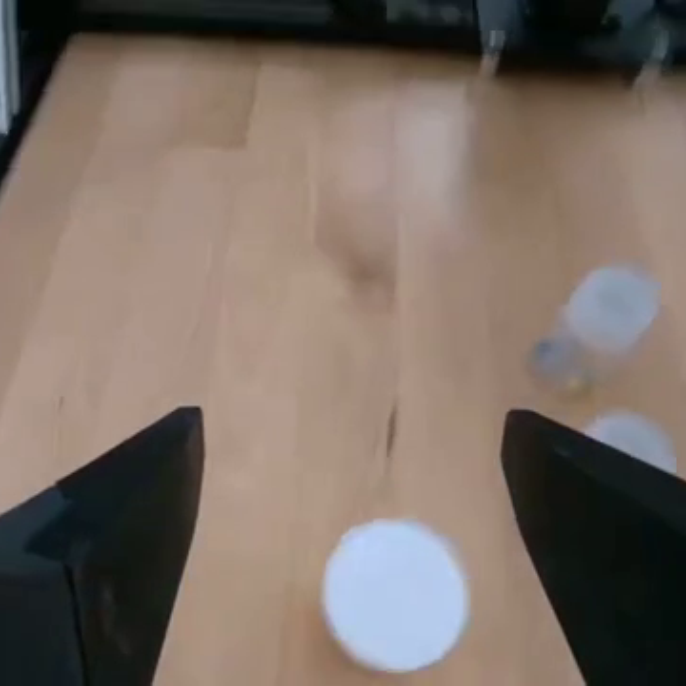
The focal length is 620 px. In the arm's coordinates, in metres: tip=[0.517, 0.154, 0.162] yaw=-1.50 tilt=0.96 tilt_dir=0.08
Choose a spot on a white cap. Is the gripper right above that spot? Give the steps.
White cap: at (393, 595)
Spot straight below the gripper: (329, 579)
Gap right in the image ≈ 0.020 m
Gap up in the image ≈ -0.004 m
Image right, in the arm's axes = (cos(yaw), sin(yaw)) = (cos(-1.50), sin(-1.50)) = (0.071, -0.997)
Image up, in the arm's axes = (-sin(yaw), cos(yaw)) = (0.997, 0.071)
Move = gap right * image right + gap up * image up = 0.020 * (0.071, -0.997) + (-0.004) * (0.997, 0.071) = (-0.003, -0.020) m
Goal = tip + move = (0.517, 0.154) + (-0.003, -0.020) = (0.514, 0.134) m
Length of the move = sqrt((-0.003)^2 + (-0.020)^2) = 0.02022 m
Lined up (within 0.02 m)? 0.02022 >= 0.02, so no
